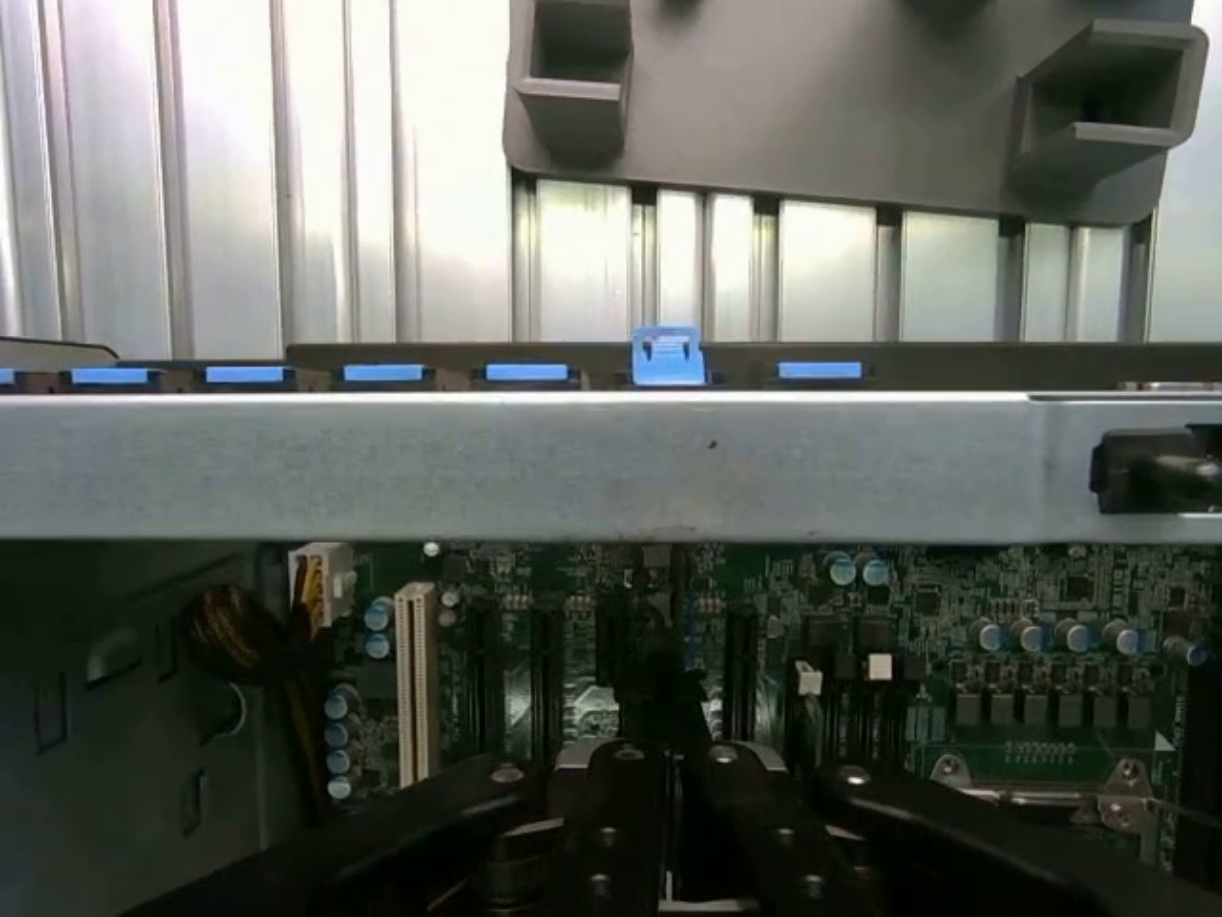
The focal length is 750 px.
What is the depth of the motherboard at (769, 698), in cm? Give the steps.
Real size ≈ 27.0 cm
Opposite edges: (330, 690), (1183, 706)
Apparent size = √((1183 − 330)² + (706 − 690)²) = 853 px
Depth = focal length × real size ÷ apparent size = 750 × 27.0 ÷ 853 = 23.7 cm
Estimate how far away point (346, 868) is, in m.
0.08
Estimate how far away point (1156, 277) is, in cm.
23.8
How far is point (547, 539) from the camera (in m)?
0.09
